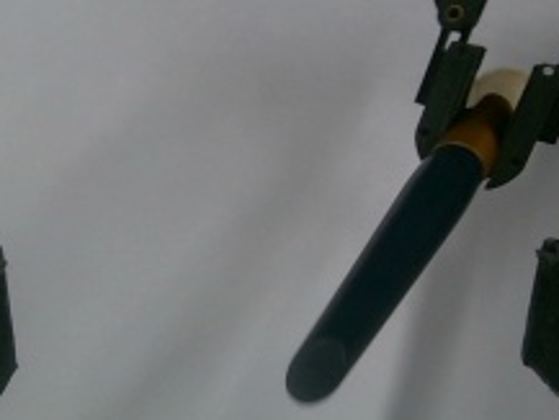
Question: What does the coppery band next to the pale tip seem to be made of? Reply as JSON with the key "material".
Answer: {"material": "metal"}

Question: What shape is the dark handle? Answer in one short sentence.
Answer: It is a long, straight rod with a rounded end.

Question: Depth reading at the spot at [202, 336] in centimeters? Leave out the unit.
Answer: 22.1

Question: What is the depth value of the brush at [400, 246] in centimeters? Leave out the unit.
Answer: 14.1

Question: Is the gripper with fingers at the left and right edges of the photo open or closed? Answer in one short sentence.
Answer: It is open, with its fingers wide apart.

